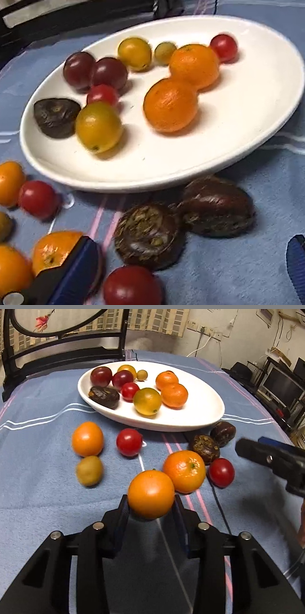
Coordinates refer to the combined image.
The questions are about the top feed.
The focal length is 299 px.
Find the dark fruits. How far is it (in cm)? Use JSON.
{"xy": [149, 234], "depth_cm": 16.3}
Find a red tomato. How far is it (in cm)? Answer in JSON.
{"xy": [133, 295], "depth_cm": 13.3}
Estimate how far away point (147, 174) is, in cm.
21.1
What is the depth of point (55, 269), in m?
0.089
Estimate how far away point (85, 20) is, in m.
0.419
